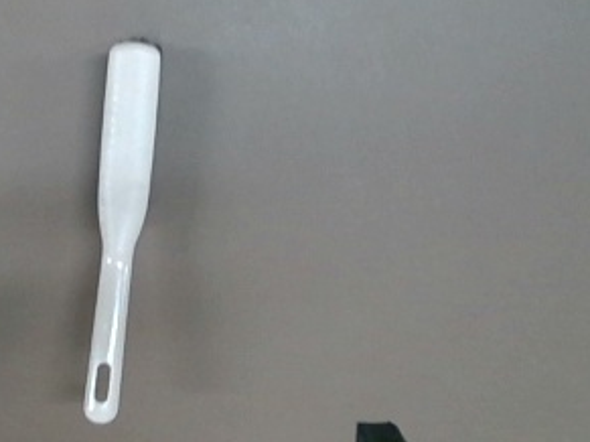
Q1. Find the distance between the beige brush at (126, 211) and the camera.
A1. 57.1 centimeters.

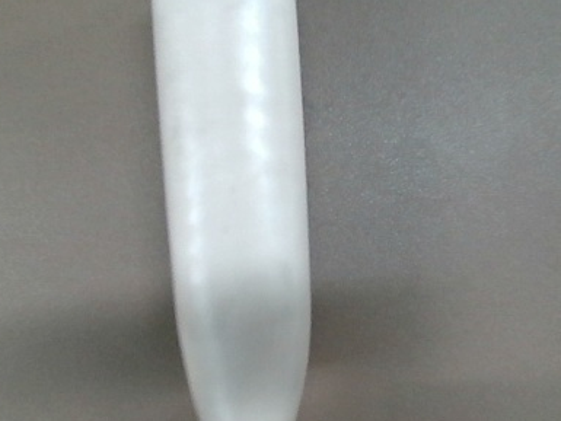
Q2. Find the distance between the brush handle at (230, 195) and the camera.
A2. 13.8 centimeters.

